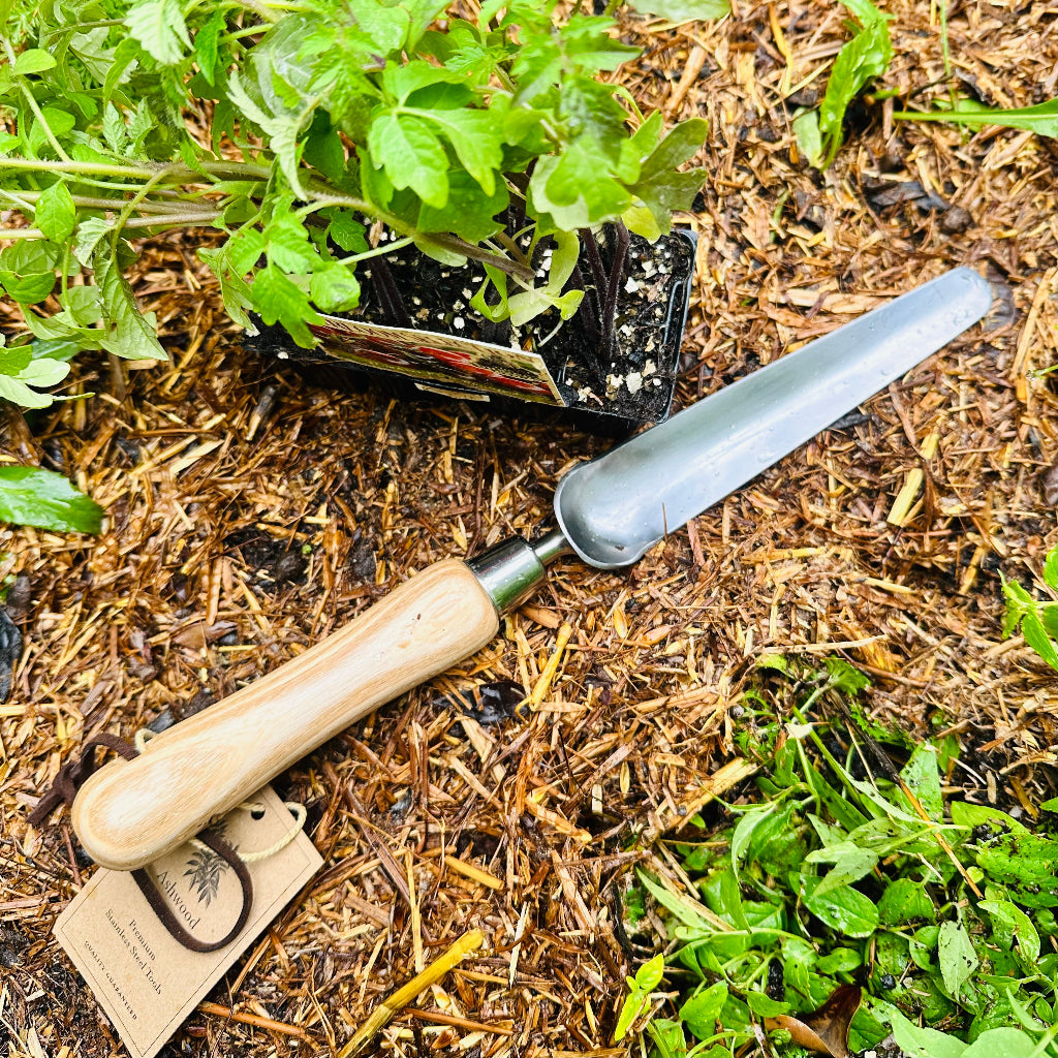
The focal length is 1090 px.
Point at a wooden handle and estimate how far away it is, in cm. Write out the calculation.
Pixel: (281, 718)
Edges: (82, 842), (481, 588)
Size in pixels = √((481 - 82)² + (842 - 588)²) = 473 px
True size ≈ 13.2 cm
Distance = focal length · true size / size in pixels = 1090 · 13.2 / 473 = 30.4 cm
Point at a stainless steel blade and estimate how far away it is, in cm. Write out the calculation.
Pixel: (754, 424)
Edges: (567, 537), (986, 283)
Size in pixels = √((986 - 567)² + (537 - 283)²) = 490 px
True size ≈ 15.3 cm
Distance = focal length · true size / size in pixels = 1090 · 15.3 / 490 = 34.0 cm
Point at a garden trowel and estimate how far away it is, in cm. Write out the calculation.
Pixel: (511, 573)
Edges: (86, 840), (981, 281)
Size in pixels = √((981 - 86)² + (840 - 281)²) = 1055 px
True size ≈ 31.0 cm
Distance = focal length · true size / size in pixels = 1090 · 31.0 / 1055 = 32.0 cm
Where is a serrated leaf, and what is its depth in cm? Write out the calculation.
Pixel: (852, 76)
Edges: (826, 163), (880, 14)
Size in pixels = √((880 - 826)² + (163 - 14)²) = 158 px
True size ≈ 5.1 cm
Distance = focal length · true size / size in pixels = 1090 · 5.1 / 158 = 35.2 cm
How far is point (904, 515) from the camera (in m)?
0.352
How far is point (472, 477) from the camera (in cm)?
35.4
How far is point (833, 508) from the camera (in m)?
0.353
